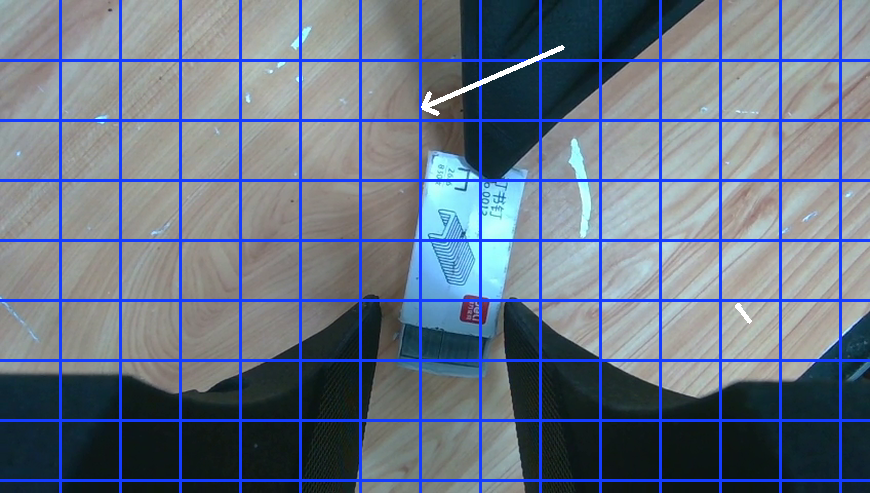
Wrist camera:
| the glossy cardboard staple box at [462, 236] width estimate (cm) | 3.0 |
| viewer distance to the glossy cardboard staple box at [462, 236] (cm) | 13.7 |
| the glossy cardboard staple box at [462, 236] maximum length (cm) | 6.4 |
